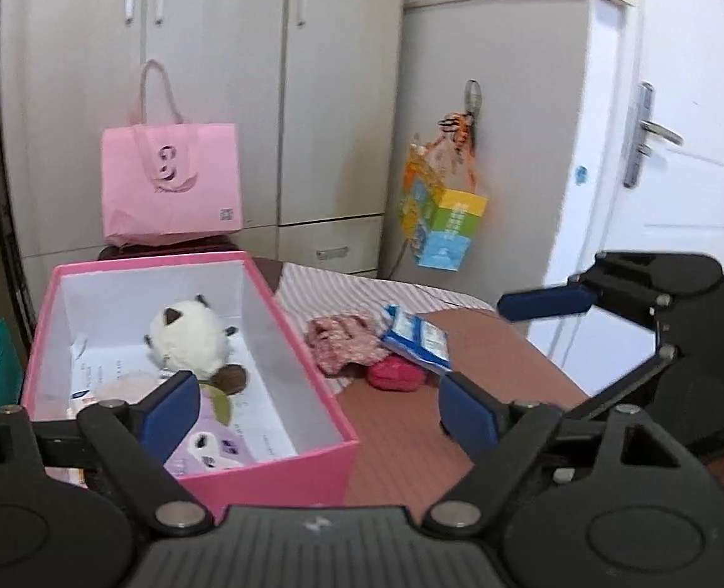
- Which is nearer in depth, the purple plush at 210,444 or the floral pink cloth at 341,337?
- the purple plush
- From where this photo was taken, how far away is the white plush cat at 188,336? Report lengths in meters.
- 0.419m
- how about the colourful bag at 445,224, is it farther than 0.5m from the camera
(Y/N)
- Y
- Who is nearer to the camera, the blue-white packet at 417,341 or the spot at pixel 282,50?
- the blue-white packet at 417,341
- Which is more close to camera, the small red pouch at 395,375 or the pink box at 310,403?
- the pink box
